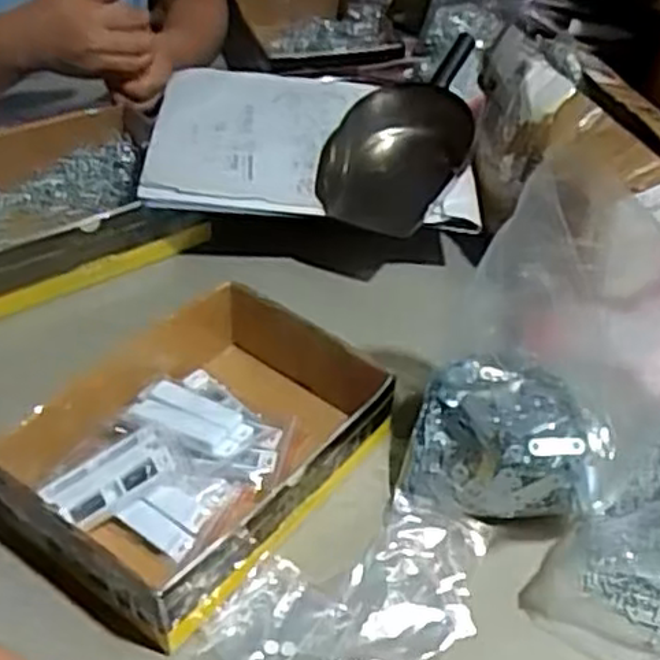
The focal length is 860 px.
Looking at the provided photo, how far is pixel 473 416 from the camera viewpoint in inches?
24.91

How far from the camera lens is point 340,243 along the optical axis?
32.72 inches

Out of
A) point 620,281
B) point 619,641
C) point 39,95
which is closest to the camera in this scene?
point 619,641

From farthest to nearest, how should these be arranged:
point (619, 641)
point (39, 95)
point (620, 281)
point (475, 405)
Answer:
point (39, 95) → point (620, 281) → point (475, 405) → point (619, 641)

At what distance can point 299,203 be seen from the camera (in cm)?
78.6

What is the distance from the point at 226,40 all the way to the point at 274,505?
69.1 centimetres

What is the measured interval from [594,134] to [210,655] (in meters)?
0.52

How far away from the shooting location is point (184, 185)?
2.580 ft

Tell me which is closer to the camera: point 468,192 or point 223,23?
point 468,192

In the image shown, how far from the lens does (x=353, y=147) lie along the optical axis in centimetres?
85.8

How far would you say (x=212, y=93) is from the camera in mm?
877

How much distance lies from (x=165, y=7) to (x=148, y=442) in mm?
635

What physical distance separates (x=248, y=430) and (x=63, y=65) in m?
0.43

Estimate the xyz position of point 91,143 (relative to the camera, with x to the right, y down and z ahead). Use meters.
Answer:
(-0.242, -0.189, 0.900)

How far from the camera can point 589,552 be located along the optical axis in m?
0.61

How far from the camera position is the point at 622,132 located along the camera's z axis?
71.8cm

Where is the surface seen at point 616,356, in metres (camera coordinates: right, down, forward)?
(0.262, 0.024, 0.769)

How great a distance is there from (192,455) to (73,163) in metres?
0.40

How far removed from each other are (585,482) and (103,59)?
602 mm

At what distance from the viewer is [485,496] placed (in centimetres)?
61.9

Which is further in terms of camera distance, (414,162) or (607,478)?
(414,162)

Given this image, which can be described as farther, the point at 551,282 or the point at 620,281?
the point at 620,281

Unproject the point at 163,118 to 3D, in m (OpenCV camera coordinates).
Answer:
(-0.160, -0.204, 0.854)
